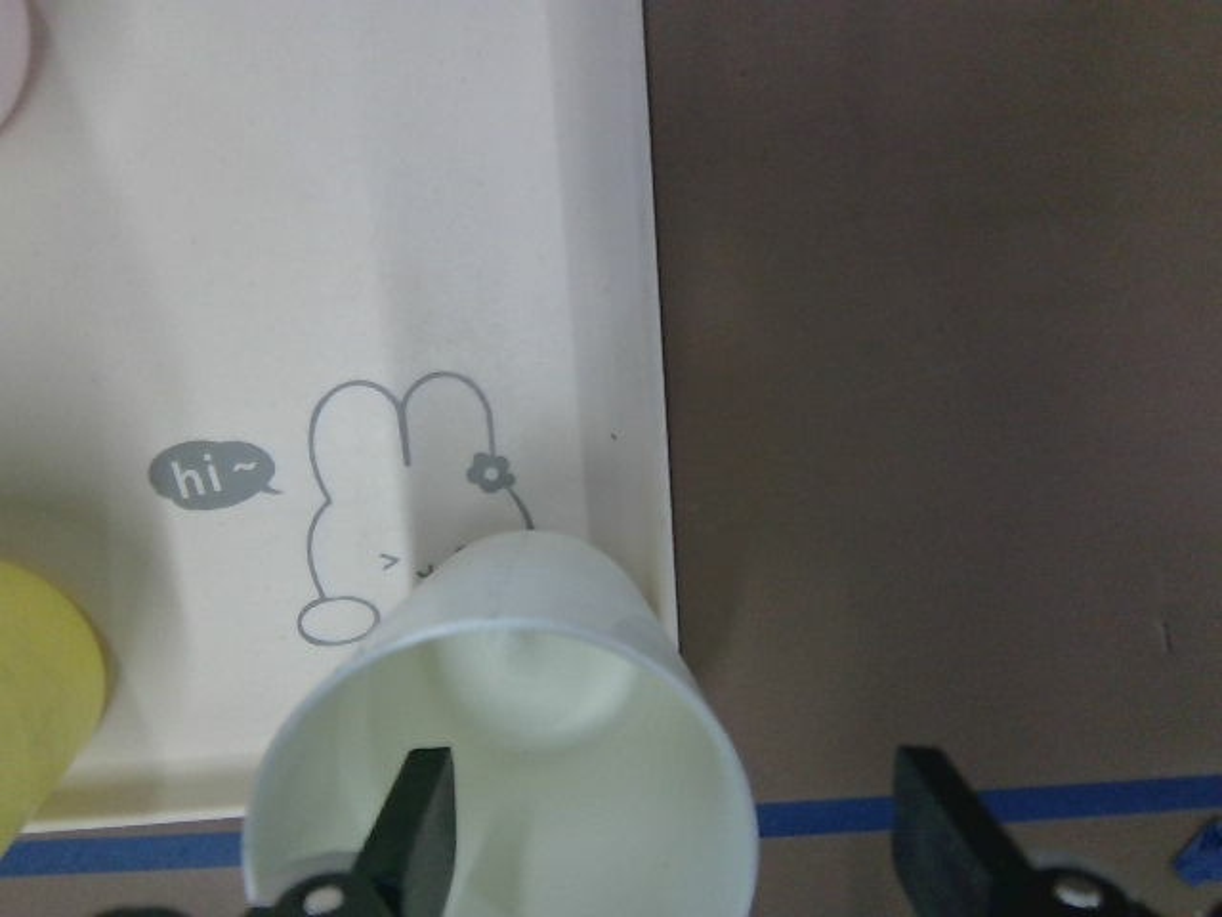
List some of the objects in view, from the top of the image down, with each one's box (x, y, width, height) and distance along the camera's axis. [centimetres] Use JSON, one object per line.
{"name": "white tray", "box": [0, 0, 676, 827], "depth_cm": 19.4}
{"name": "white cup", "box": [242, 531, 516, 386], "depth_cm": 22.0}
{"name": "yellow cup", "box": [0, 562, 105, 292], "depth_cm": 18.4}
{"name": "blue tape", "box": [0, 776, 1222, 103], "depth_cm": 22.8}

